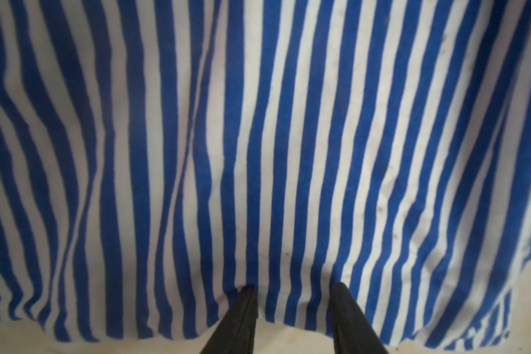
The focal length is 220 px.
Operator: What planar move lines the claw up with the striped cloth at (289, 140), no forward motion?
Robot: 0 millimetres left / 64 millimetres up
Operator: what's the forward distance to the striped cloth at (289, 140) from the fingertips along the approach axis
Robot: 10 millimetres
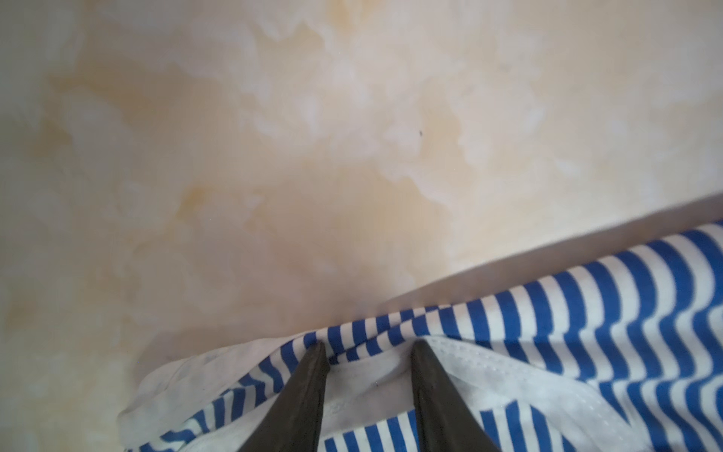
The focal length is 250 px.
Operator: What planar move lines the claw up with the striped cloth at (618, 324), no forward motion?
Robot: 78 millimetres right / 26 millimetres up
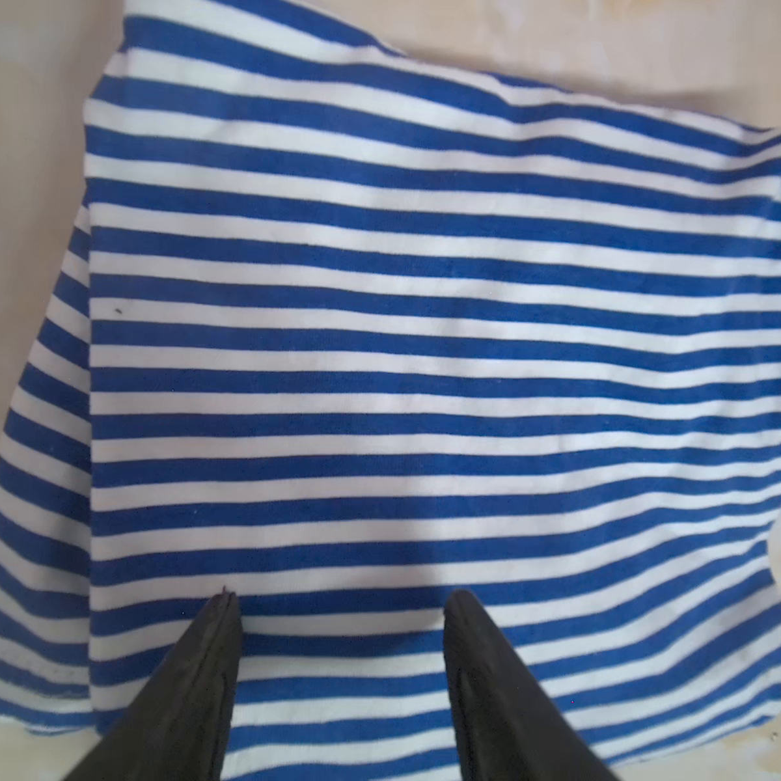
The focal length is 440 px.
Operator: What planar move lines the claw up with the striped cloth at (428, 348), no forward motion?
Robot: 22 millimetres right / 47 millimetres up
